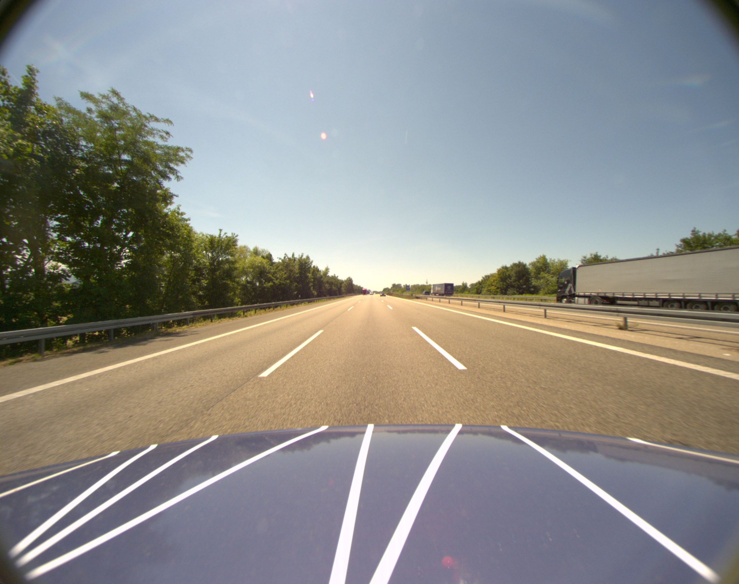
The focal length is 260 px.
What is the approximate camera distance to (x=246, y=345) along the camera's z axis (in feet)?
27.8

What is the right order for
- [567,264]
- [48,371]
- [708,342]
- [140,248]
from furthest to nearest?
[567,264]
[140,248]
[708,342]
[48,371]

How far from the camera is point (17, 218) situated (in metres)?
9.63

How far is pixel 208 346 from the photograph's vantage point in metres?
8.75

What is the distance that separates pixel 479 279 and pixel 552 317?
232 feet

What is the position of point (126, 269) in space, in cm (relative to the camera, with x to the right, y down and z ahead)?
(-1339, -138, 1424)

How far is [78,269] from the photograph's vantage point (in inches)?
514

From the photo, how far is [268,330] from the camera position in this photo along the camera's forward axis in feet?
39.4

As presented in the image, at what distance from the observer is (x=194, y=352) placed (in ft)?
25.6

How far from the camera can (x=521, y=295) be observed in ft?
151

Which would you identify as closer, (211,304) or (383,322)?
(383,322)

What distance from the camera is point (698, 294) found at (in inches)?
625

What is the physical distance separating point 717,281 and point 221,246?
33272 millimetres

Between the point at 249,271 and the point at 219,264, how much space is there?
12903mm

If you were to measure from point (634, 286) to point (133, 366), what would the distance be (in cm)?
2930

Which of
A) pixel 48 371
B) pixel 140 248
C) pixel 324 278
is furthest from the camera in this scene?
pixel 324 278

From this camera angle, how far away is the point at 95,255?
11857 millimetres

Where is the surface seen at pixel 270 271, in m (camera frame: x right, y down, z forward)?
(-14.59, -3.46, 37.58)

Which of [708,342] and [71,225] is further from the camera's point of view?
[71,225]

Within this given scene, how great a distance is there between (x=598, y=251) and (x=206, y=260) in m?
49.5

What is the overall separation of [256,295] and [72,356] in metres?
28.0

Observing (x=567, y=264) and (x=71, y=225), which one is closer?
(x=71, y=225)

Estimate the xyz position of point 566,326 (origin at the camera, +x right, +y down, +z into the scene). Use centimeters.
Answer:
(777, 125, 1034)
